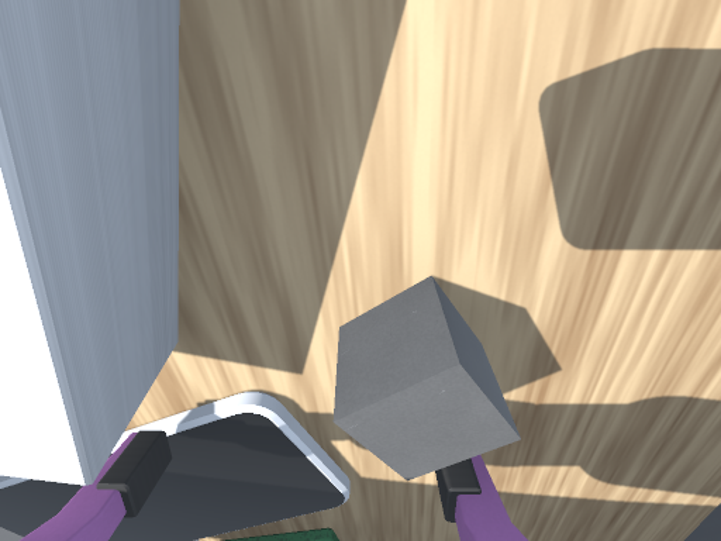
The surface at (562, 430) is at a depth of 13.6 centimetres.
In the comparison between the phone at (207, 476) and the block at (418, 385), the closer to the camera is the block.
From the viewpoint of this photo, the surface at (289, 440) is 12.4 centimetres away.
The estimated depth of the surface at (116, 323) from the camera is 6.8 centimetres.
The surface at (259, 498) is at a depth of 14.5 centimetres.
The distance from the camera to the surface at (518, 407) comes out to 12.8 centimetres.
